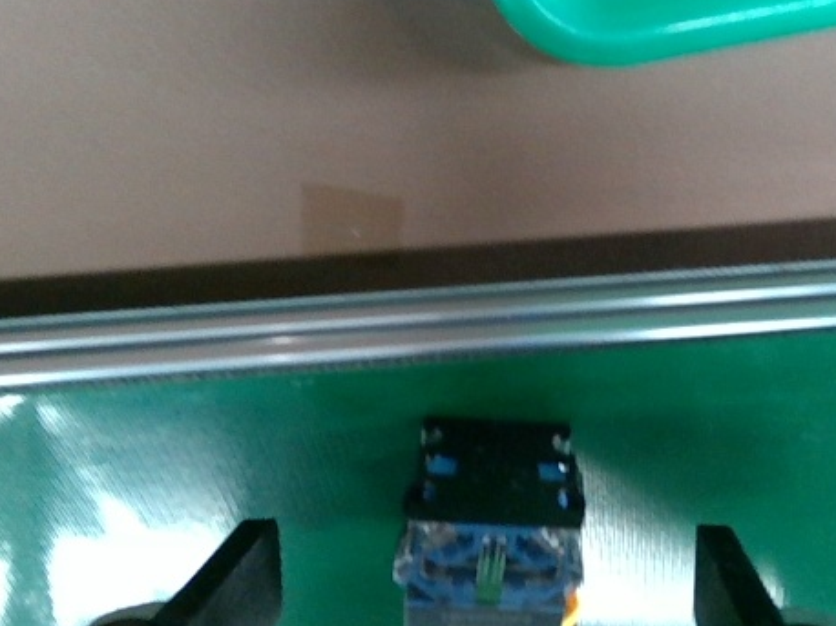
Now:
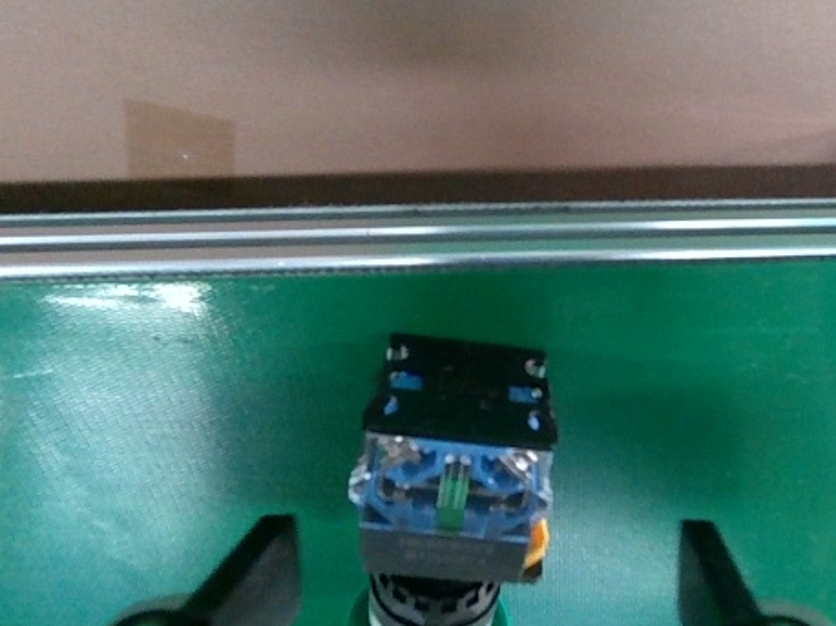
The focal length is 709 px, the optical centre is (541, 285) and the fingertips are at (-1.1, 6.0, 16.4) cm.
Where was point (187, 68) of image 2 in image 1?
[358, 153]
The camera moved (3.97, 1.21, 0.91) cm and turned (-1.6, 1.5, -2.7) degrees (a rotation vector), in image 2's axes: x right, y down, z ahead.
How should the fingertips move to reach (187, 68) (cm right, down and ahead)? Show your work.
Same point in image 1: (358, 153)
Lens distortion: small
Corrected for the turn = (358, 153) rotated by (1.6, -1.5, 2.7) degrees = (344, 122)
Parallax in x = 344 - 187 = 157 px
Pixels from centre = 344 - 541 = -197 px
Depth = (focal length · move right - pixels from centre · move ahead) / parallax = (709 · 3.97 - (-197) · 0.91) / 157 = (2814.73 - (-179.27)) / 157 = 2994 / 157 = 19.1 cm
Right of the camera = (x - centre x) · depth / focal length = (187 - 541) · 19.1 / 709 = -9.5 cm
Down from the camera = (y - centre y) · depth / focal length = (68 - 285) · 19.1 / 709 = -5.8 cm
From the fingertips = (right, down, depth) - fingertips = (-9.5, -5.8, 19.1) - (-1.1, 6.0, 16.4) = (-8.4, -11.8, 2.7) cm
If I closed now, would that point be between the fingertips? no
